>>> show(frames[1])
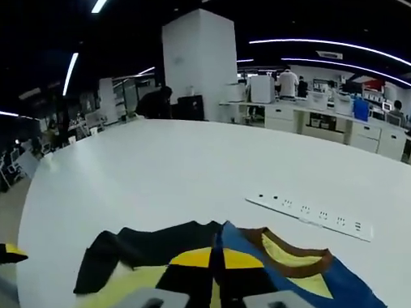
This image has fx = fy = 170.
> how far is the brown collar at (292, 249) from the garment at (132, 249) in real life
Roughly 25.6 centimeters.
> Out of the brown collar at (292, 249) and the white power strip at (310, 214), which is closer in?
the brown collar
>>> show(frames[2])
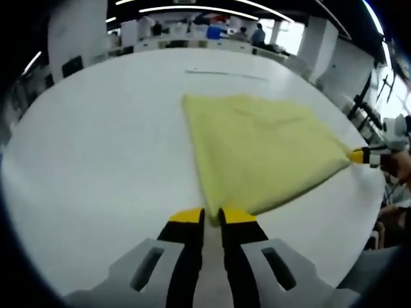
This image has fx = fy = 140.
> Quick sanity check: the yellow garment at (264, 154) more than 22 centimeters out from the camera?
no
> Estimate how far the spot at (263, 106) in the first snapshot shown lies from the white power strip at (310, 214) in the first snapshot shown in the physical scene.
Straight line: 205.3 centimeters.
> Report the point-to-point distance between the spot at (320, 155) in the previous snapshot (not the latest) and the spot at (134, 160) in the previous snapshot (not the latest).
Close to 72.2 centimeters.
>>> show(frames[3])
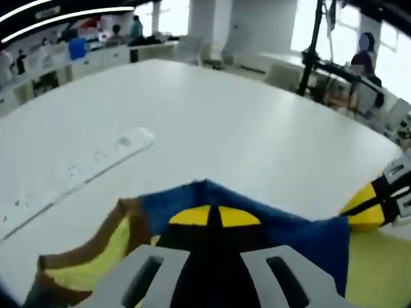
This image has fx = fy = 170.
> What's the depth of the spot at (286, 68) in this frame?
The spot at (286, 68) sits about 153.4 centimeters away.
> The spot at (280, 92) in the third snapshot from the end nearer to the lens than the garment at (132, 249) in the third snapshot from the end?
no
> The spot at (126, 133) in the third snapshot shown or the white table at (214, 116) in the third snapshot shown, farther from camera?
the white table at (214, 116) in the third snapshot shown
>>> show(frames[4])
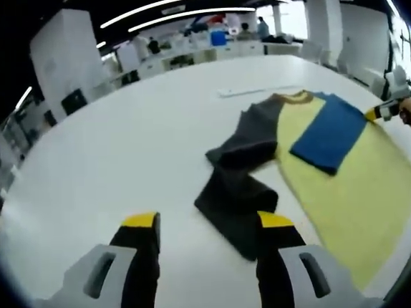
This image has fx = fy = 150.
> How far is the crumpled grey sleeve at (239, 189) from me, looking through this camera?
The camera is 16.2 centimeters from the crumpled grey sleeve at (239, 189).
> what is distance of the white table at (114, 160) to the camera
Somewhere near 28.3 centimeters.
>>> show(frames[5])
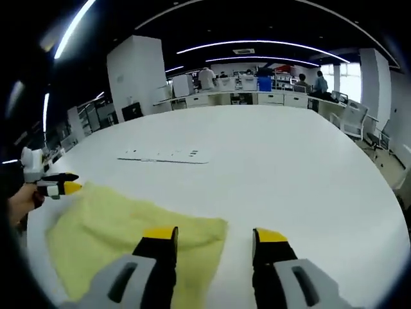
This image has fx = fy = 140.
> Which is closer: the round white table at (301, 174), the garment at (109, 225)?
It looks like the garment is nearer.
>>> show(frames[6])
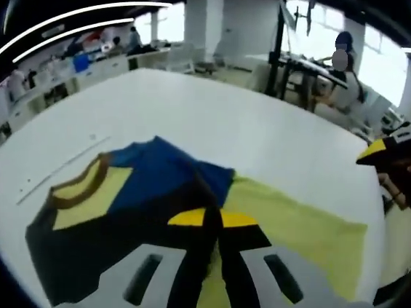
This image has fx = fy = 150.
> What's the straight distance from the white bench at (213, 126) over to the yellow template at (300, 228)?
Around 24.1 centimeters, point to point.
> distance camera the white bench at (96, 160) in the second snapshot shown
It's roughly 13.8 centimeters from the lens.
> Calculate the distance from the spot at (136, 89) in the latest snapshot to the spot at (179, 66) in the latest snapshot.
Roughly 190.3 centimeters.
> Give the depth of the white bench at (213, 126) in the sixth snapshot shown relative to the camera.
Depth: 30.9 centimeters.
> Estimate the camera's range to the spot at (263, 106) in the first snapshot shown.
Somewhere near 211.2 centimeters.
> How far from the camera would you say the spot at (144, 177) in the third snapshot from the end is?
Approximately 23.5 centimeters.
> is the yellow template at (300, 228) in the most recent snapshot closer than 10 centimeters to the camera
no
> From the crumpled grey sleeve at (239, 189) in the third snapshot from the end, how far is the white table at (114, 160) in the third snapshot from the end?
Around 26.3 centimeters.
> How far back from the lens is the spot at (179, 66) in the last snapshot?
It's about 205.1 centimeters away.
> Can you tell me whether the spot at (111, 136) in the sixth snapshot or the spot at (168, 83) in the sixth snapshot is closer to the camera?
The closer one is the spot at (111, 136) in the sixth snapshot.
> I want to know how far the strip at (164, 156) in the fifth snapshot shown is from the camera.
It's about 30.0 centimeters away.
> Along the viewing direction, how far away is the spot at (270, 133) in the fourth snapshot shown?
Estimated at 24.9 centimeters.
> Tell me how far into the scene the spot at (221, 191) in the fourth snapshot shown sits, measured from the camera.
17.4 centimeters, roughly.
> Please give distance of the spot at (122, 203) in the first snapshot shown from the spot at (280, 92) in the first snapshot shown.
Estimated: 421.6 centimeters.
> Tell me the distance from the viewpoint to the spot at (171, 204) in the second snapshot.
Around 12.2 centimeters.
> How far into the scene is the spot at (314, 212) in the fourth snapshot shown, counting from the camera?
Depth: 13.9 centimeters.
